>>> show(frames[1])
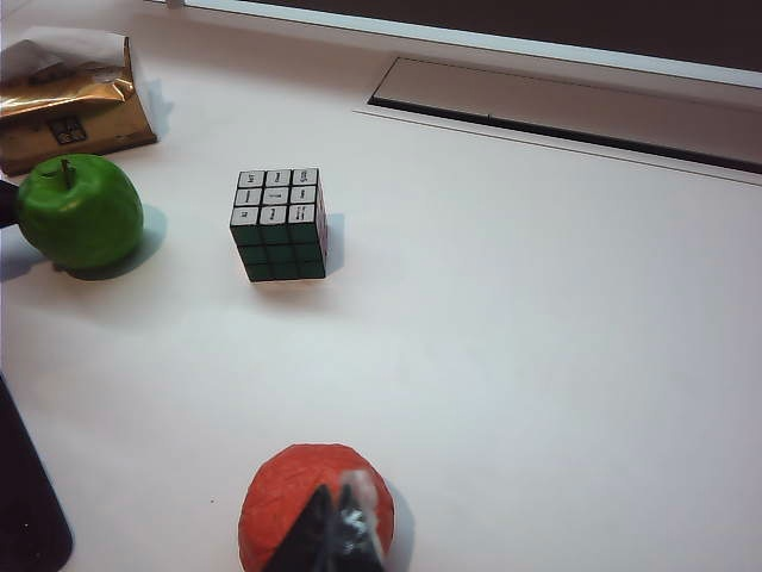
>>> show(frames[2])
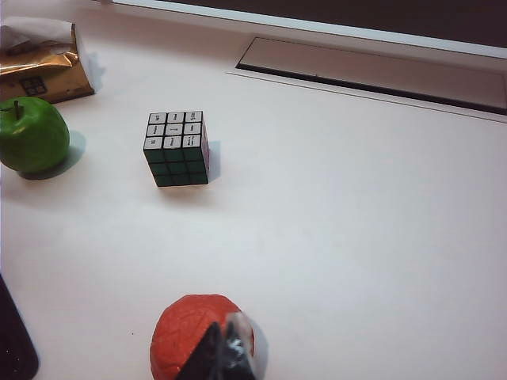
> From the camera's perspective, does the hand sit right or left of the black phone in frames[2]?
Right
